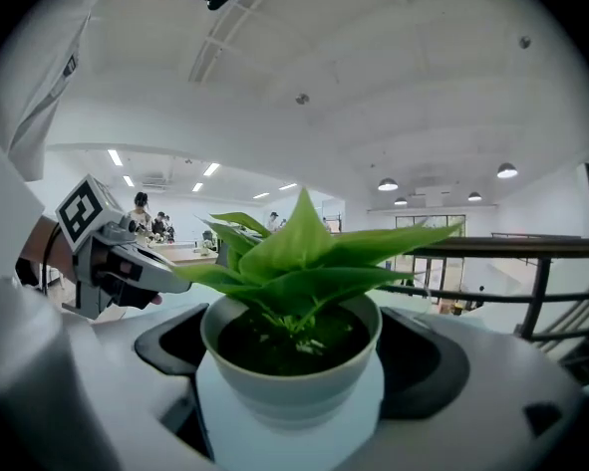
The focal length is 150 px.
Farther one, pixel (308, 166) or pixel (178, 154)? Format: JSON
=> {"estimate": "pixel (308, 166)"}
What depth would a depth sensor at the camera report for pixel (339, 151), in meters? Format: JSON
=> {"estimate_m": 4.08}
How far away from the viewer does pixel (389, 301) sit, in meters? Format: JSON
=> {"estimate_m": 0.42}
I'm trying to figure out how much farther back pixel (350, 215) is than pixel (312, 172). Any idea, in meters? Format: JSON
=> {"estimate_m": 2.18}
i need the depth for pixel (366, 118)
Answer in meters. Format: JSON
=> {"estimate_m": 2.72}
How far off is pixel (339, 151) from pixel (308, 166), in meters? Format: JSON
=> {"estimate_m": 1.46}
